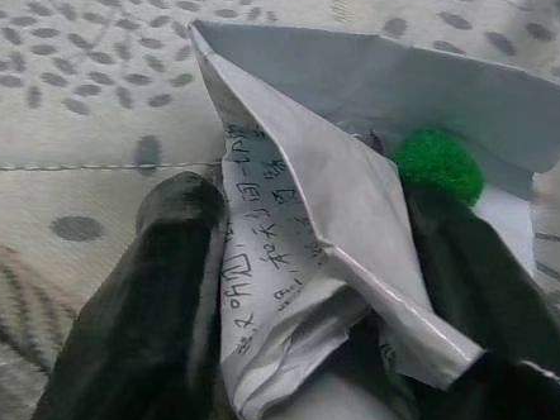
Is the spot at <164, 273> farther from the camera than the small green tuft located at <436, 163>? no
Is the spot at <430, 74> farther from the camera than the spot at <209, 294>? yes
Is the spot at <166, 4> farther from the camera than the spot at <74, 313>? yes
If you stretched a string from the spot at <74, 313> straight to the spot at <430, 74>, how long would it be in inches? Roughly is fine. ~3 in
